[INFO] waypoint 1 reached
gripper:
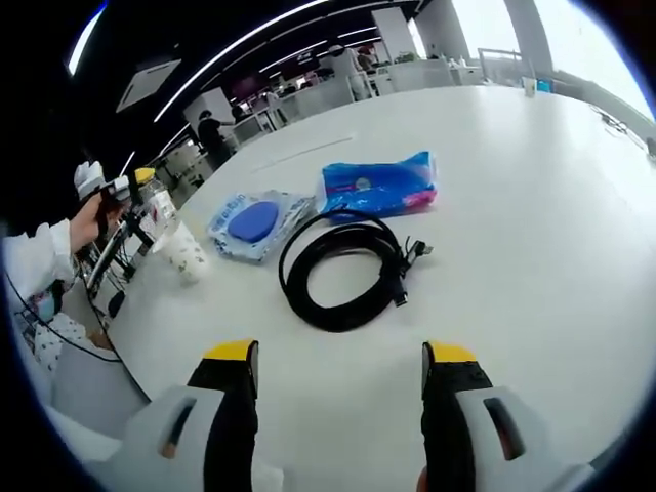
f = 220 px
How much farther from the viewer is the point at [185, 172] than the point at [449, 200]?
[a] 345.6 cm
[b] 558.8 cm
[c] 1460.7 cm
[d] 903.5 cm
[a] 345.6 cm
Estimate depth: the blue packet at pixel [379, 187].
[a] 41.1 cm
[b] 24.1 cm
[b] 24.1 cm
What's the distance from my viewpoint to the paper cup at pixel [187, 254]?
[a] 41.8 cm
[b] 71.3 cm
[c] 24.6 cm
[c] 24.6 cm
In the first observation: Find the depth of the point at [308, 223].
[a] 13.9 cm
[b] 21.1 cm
[b] 21.1 cm
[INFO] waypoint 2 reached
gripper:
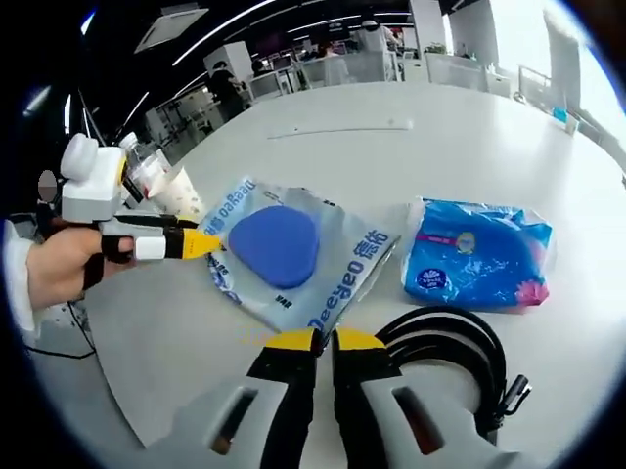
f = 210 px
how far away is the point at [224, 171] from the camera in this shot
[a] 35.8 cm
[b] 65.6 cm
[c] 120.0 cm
[a] 35.8 cm
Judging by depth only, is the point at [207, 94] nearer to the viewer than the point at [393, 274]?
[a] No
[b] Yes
[a] No
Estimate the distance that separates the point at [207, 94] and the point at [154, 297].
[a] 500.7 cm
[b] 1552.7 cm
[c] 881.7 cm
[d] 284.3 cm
[a] 500.7 cm
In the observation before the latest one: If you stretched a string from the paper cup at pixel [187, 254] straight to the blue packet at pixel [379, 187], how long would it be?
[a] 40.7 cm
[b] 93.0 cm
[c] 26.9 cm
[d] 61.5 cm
[c] 26.9 cm
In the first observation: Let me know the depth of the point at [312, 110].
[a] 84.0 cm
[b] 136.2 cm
[b] 136.2 cm
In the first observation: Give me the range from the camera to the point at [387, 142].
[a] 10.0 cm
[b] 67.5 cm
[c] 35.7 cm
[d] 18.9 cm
[c] 35.7 cm
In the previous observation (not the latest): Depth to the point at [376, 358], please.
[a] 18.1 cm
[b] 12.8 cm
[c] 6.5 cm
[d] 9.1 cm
[b] 12.8 cm
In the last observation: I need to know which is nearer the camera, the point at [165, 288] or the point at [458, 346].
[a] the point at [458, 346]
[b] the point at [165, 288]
[a] the point at [458, 346]
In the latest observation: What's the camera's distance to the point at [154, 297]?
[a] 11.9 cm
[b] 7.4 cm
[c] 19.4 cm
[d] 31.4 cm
[c] 19.4 cm
